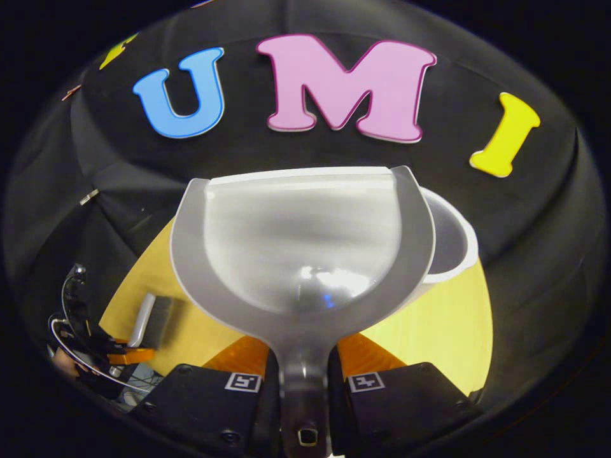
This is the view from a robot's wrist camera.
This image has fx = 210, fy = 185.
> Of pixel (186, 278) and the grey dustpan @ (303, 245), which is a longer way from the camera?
grey dustpan @ (303, 245)
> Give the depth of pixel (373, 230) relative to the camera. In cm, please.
15.2
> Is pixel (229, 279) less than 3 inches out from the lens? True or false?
False.
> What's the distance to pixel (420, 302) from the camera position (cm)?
38.6
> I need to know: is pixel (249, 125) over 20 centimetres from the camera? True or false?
True.
